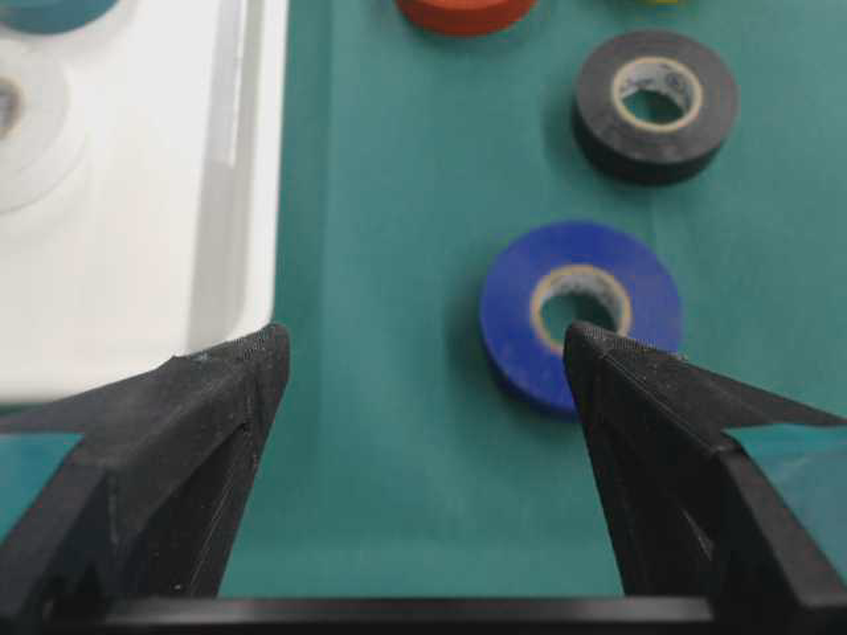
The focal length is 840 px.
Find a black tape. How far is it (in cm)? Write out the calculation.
Location: (645, 152)
Edge pixels: (577, 82), (728, 132)
Apparent size = √((728 − 577)² + (132 − 82)²) = 159 px
True size ≈ 6.4 cm
Depth = focal length × true size ÷ apparent size = 840 × 6.4 ÷ 159 = 33.8 cm
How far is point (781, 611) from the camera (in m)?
0.080
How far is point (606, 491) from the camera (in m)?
0.141
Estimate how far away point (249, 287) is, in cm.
29.5
